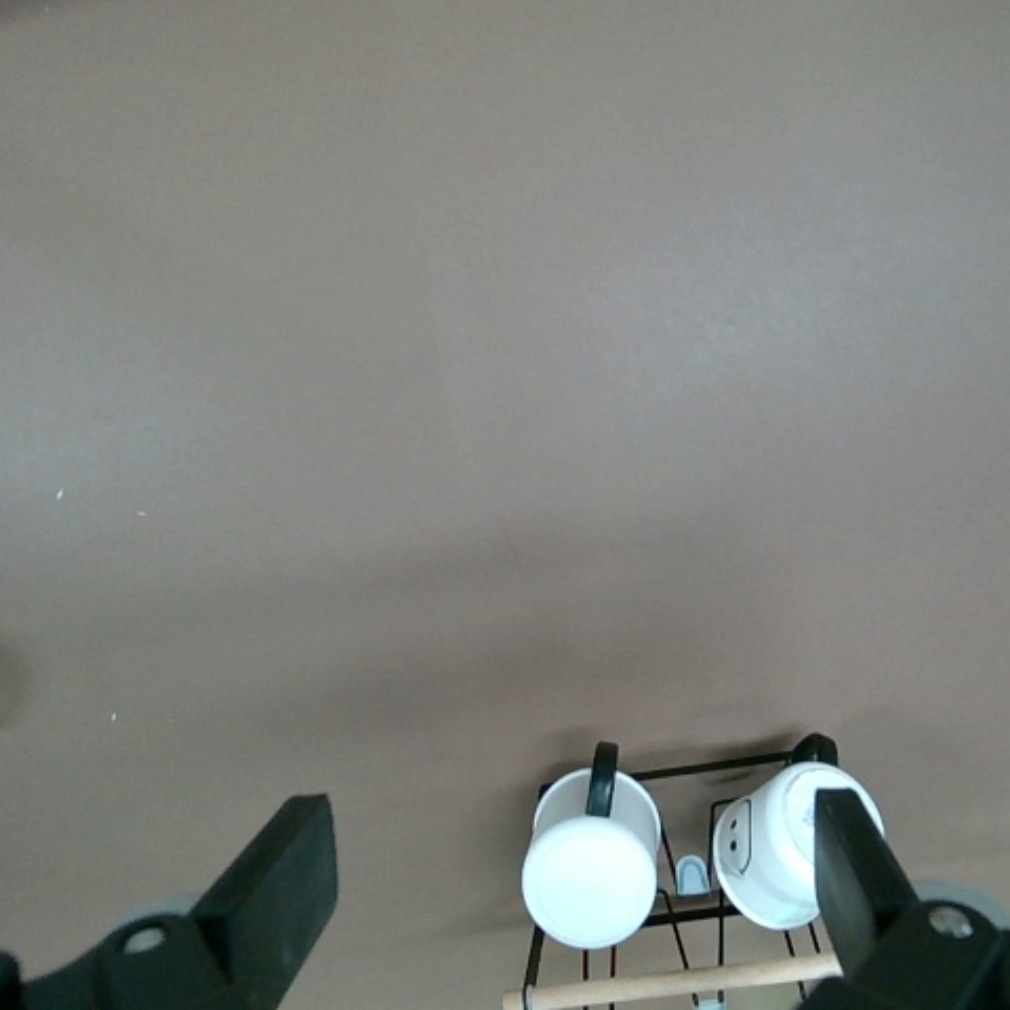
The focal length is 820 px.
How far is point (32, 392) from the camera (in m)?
0.62
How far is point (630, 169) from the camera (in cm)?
60.0
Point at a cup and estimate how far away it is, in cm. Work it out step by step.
Location: (590, 867)
Opposite edges: (583, 948), (600, 743)
Apparent span = sqrt((600 - 583)^2 + (948 - 743)^2) = 206 px
Physical span ≈ 13.0 cm
Depth = focal length * physical span / apparent span = 820 * 13.0 / 206 = 51.7 cm
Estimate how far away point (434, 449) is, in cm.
63.1
